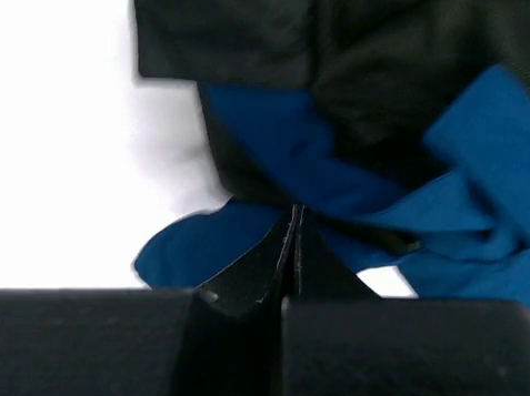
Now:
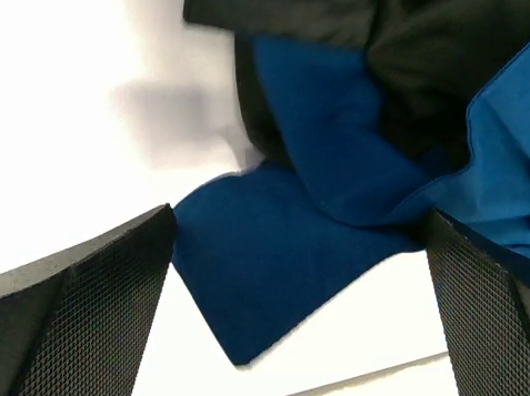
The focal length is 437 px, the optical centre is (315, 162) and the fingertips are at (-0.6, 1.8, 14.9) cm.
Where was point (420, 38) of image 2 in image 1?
[357, 74]
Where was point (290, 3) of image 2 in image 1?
[233, 54]
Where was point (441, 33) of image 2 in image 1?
[376, 69]
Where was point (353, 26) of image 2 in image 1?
[293, 68]
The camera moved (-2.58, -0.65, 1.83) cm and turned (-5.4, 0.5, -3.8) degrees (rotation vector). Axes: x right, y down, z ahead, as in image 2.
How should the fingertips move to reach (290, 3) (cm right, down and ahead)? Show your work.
In image 1: (233, 54)
Lens distortion: small
Corrected for the turn = (233, 54) rotated by (5.4, -0.5, 3.8) degrees = (236, 3)
Shift in x = 236 − 290 = -54 px
Pixels from centre = 236 − 315 = -79 px
Depth = (focal length × move right − pixels from centre × move ahead) ÷ shift = (437 × (-2.58) − (-79) × 1.83) ÷ (-54) = (-1127.46 − (-144.57)) ÷ (-54) = -982.89 ÷ (-54) = 18.2 cm
Right of the camera = (x − centre x) × depth ÷ focal length = (290 − 315) × 18.2 ÷ 437 = -1.0 cm
Down from the camera = (y − centre y) × depth ÷ focal length = (3 − 162) × 18.2 ÷ 437 = -6.6 cm
From the fingertips = (right, down, depth) − fingertips = (-1.0, -6.6, 18.2) − (-0.6, 1.8, 14.9) = (-0.4, -8.4, 3.3) cm
If I closed now, would that point be between the fingertips? no
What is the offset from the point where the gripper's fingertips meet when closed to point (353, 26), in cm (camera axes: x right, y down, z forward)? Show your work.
In image 1: (293, 68)
Lens distortion: small
Corrected for the turn = (293, 68) rotated by (5.4, -0.5, 3.8) degrees = (296, 22)
Shift in x = 296 − 353 = -57 px
Pixels from centre = 296 − 315 = -19 px
Depth = (focal length × move right − pixels from centre × move ahead) ÷ shift = (437 × (-2.58) − (-19) × 1.83) ÷ (-57) = (-1127.46 − (-34.77)) ÷ (-57) = -1092.69 ÷ (-57) = 19.2 cm
Right of the camera = (x − centre x) × depth ÷ focal length = (353 − 315) × 19.2 ÷ 437 = 1.7 cm
Down from the camera = (y − centre y) × depth ÷ focal length = (26 − 162) × 19.2 ÷ 437 = -6.0 cm
From the fingertips = (right, down, depth) − fingertips = (1.7, -6.0, 19.2) − (-0.6, 1.8, 14.9) = (2.3, -7.8, 4.3) cm
If I closed now, would that point be between the fingertips? no
